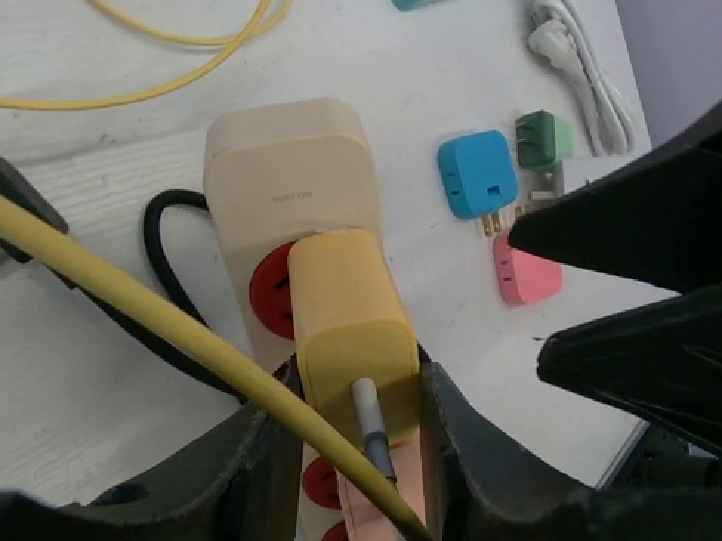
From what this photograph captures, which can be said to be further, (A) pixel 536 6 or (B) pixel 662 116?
(B) pixel 662 116

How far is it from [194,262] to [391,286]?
0.157m

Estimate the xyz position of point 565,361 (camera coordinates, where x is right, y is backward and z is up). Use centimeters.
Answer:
(5.5, -15.0, -2.4)

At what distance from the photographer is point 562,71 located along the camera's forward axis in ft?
1.694

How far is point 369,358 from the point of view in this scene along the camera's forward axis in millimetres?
131

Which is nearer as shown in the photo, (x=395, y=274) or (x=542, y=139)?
(x=395, y=274)

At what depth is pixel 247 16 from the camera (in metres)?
0.304

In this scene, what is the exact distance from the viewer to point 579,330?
5.93 inches

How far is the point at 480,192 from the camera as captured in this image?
39.5cm

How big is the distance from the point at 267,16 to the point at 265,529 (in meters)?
0.290

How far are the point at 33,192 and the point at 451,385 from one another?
181mm

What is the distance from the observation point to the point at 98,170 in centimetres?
24.9

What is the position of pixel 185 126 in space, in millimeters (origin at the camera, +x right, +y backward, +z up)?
(-82, -277, 68)

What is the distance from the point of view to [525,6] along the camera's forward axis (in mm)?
486

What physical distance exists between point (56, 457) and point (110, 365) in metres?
0.039

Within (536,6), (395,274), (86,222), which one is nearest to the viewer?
(86,222)

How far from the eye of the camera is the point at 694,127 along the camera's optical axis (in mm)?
207

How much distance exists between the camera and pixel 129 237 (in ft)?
0.836

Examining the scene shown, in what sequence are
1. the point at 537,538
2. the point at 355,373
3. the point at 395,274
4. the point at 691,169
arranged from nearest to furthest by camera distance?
1. the point at 537,538
2. the point at 355,373
3. the point at 691,169
4. the point at 395,274

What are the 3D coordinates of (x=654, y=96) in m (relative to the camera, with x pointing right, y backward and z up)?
(0.352, -0.665, 0.208)

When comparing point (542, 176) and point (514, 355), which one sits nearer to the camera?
point (514, 355)

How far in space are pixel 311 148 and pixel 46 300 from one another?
0.144 m
